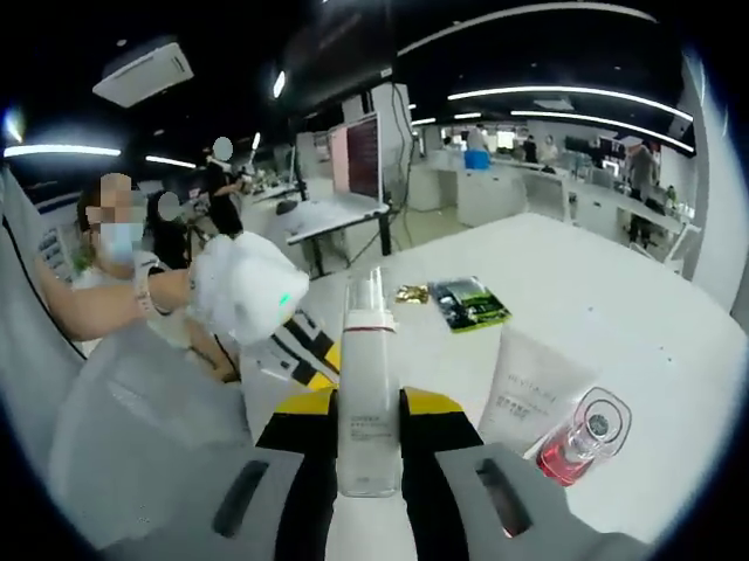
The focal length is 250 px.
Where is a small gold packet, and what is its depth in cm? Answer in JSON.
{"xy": [410, 295], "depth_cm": 48.6}
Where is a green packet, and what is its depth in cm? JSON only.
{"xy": [469, 306], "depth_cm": 42.4}
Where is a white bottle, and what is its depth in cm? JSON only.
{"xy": [368, 468], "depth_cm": 8.4}
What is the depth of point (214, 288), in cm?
11.9
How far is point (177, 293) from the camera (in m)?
0.172
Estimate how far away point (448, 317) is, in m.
0.410
